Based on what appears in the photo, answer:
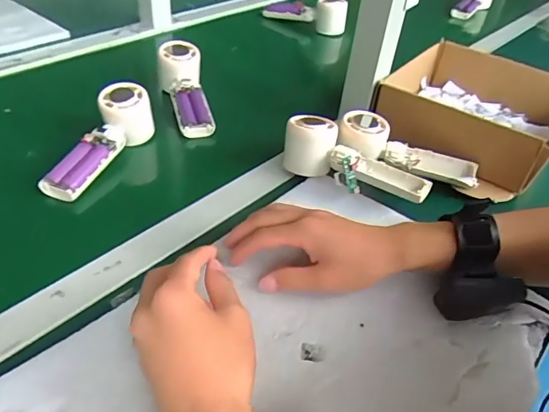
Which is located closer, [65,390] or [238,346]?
[238,346]

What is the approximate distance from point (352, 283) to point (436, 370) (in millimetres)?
91

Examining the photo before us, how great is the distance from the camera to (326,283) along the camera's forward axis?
375mm

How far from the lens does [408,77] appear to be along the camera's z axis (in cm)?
64.9

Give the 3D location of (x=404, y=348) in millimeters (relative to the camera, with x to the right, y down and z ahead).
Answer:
(103, 113, 357)

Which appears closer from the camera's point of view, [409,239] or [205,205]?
[409,239]

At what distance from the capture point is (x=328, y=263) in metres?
0.370

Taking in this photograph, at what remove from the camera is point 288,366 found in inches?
13.26

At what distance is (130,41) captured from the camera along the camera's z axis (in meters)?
0.797

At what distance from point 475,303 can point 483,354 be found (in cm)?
4.0

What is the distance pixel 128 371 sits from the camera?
0.314m

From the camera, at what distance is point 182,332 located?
0.265 meters

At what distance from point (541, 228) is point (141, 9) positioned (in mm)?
725

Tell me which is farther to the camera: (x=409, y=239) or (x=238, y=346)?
(x=409, y=239)

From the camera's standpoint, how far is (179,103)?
1.960ft

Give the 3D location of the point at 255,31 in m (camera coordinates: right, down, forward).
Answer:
(-0.037, -0.347, 0.935)

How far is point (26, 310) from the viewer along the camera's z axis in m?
0.362

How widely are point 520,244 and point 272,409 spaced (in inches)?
9.49

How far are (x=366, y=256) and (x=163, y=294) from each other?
0.567 feet

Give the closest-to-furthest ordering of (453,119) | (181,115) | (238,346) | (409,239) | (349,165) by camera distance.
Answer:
1. (238,346)
2. (409,239)
3. (349,165)
4. (453,119)
5. (181,115)

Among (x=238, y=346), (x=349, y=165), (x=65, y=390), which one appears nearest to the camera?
(x=238, y=346)

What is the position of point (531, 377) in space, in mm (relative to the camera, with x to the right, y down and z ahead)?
(195, 130, 342)

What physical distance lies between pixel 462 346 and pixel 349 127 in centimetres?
26.5
